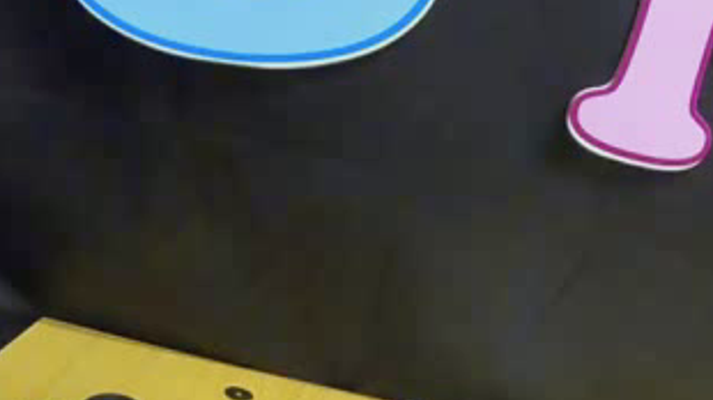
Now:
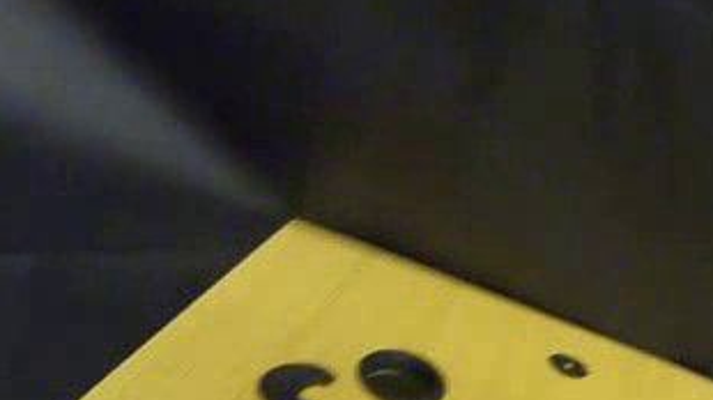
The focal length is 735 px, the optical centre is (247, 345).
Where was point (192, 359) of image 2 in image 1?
out of view
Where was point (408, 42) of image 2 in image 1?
[84, 187]
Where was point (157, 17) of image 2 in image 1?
out of view
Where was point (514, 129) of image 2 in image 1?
[158, 235]
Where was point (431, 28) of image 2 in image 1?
[97, 177]
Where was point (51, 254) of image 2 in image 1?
out of view
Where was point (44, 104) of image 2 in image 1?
out of view
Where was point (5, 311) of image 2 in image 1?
out of view
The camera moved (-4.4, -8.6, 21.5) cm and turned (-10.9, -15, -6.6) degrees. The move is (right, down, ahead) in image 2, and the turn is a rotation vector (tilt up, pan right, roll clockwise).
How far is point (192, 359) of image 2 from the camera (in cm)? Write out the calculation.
Match in image 1: out of view, so can't triangulate
Estimated depth ≈ 43.9 cm
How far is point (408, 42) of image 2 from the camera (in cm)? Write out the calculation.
Match in image 1: (84, 187)
Lens distortion: too large to triangulate
Estimated depth ≈ 35.5 cm
